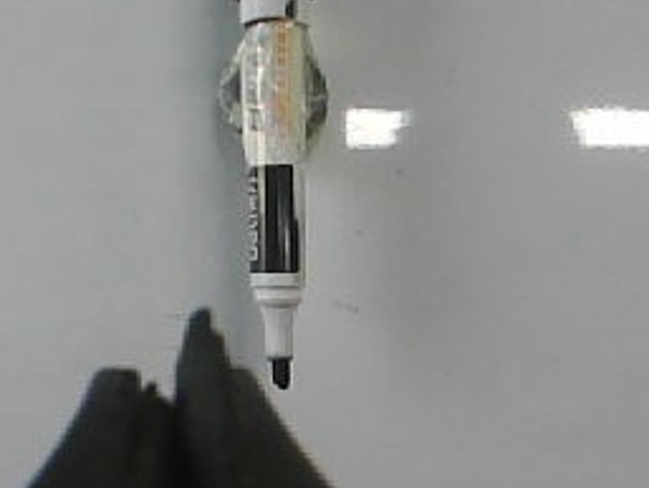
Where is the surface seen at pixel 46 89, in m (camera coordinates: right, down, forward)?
(-0.080, -0.044, 0.350)

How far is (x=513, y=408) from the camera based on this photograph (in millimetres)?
360

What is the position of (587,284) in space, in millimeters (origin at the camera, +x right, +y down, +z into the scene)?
(73, 11, 361)

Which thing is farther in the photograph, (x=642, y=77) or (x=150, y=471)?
(x=642, y=77)

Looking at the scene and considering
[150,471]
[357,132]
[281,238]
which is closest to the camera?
[150,471]

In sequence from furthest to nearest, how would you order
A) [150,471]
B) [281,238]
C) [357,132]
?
[357,132] > [281,238] > [150,471]

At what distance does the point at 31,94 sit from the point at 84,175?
0.092ft

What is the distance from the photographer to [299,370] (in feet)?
1.167

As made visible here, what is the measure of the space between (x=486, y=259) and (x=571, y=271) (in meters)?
0.024

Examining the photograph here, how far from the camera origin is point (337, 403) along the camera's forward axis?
14.04 inches

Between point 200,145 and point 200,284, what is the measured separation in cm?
4.0

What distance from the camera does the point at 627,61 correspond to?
363 millimetres

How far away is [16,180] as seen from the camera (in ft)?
1.146

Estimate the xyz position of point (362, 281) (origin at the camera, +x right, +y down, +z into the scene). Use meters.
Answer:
(0.011, 0.011, 0.357)

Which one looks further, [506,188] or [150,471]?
[506,188]

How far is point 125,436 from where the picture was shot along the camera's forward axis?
0.109 meters

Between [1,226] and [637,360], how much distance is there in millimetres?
183

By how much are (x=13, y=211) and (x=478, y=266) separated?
0.134 meters

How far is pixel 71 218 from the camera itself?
350 millimetres

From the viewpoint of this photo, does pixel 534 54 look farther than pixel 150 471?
Yes

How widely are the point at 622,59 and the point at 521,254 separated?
0.062 metres

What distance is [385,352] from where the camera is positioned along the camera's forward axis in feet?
1.174

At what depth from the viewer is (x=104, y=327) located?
35.1 centimetres
